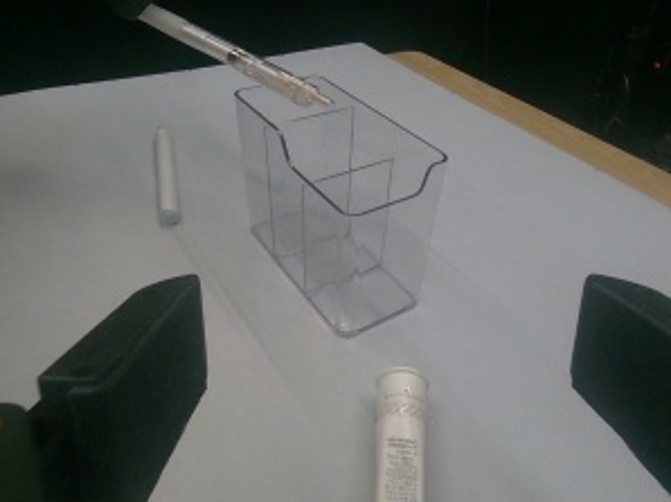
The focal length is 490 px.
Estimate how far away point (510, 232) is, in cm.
36.9
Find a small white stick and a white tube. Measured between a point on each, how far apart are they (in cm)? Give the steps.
Small white stick: pixel (170, 217), depth ~ 35.6 cm
White tube: pixel (401, 383), depth ~ 23.1 cm
Offset in the image plane ~ 17.8 cm
Depth offset = 35.6 - 23.1 = 12.5 cm
Straight-line distance = sqrt(offset in the image plane**2 + depth offset**2) = sqrt(17.8**2 + 12.5**2) = 21.8 cm
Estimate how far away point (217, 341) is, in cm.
27.8
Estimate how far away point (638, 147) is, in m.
1.89
